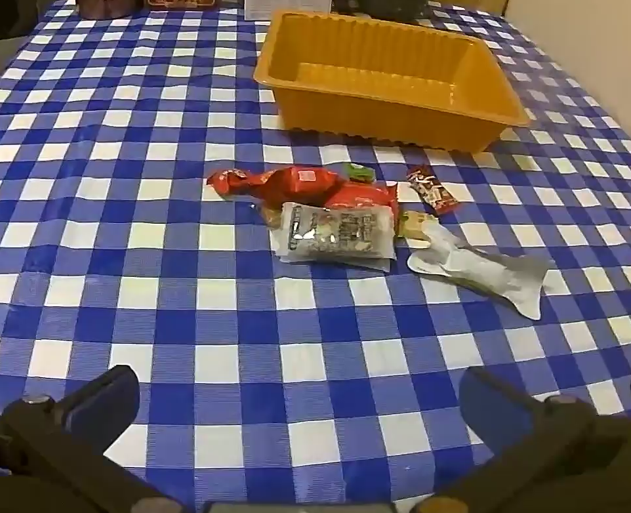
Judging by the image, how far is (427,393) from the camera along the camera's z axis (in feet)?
0.978

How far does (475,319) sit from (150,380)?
0.748ft

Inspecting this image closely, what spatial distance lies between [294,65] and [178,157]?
21.5 cm

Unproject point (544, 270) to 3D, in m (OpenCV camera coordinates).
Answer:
(0.184, 0.012, 0.362)

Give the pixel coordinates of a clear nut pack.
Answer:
[336, 233]

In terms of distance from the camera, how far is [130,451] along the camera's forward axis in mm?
246

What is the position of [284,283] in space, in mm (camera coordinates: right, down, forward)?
(-22, 19, 347)

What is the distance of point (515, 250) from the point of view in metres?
0.399

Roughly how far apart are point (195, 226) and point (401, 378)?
0.192m

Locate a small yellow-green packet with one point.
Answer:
(414, 224)

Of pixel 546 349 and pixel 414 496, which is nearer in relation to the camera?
pixel 414 496

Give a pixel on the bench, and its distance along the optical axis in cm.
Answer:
(115, 309), 31.0 cm

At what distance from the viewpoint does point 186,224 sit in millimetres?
373

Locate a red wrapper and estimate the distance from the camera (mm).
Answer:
(277,181), 360 mm

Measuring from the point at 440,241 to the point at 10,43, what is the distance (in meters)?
0.906

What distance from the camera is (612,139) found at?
57.3 centimetres

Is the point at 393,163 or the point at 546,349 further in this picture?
the point at 393,163

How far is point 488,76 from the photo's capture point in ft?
1.691

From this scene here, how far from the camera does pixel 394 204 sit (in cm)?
39.0

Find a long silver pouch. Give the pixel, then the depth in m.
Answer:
(483, 271), 0.351 m

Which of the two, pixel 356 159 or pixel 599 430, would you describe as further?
pixel 356 159

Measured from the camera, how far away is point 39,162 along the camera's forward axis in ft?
1.307

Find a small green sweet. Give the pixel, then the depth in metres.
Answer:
[357,172], 0.394 metres
